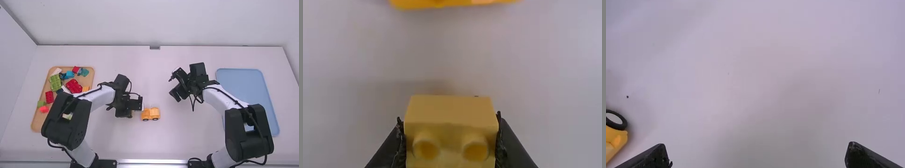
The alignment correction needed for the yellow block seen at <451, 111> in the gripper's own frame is 0.004 meters to the right and 0.015 meters up.
